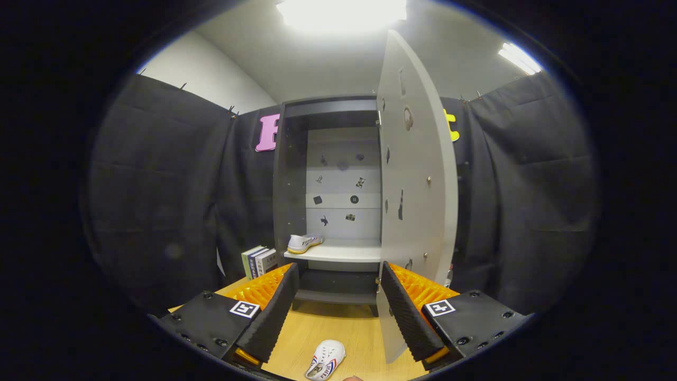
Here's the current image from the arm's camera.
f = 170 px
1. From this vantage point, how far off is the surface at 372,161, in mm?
752 millimeters
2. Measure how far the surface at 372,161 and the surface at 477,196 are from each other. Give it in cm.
55.6 centimeters
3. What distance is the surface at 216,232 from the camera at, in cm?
79.1 centimeters
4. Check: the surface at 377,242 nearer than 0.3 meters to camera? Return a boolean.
false
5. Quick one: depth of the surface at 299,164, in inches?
26.8 inches
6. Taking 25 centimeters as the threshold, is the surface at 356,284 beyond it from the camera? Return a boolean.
true
